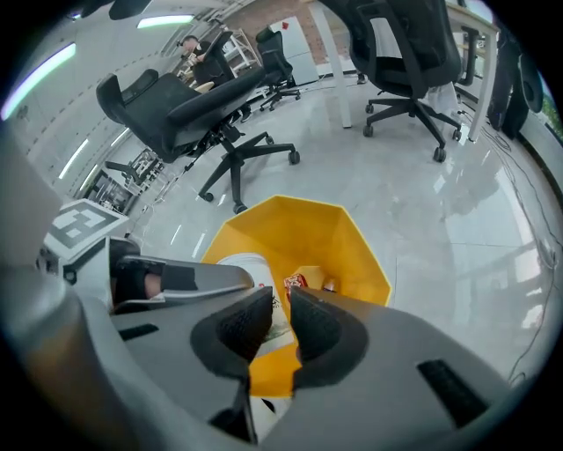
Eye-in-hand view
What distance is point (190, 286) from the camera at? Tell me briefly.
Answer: About 3.0 inches.
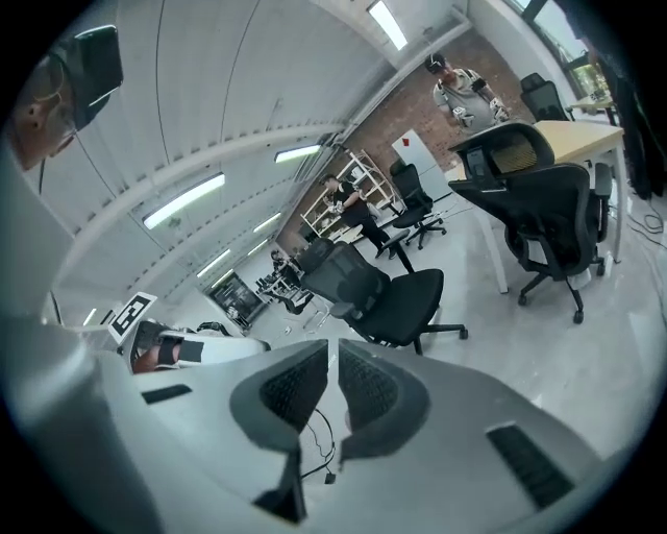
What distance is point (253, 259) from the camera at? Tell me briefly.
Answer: About 213.3 inches.
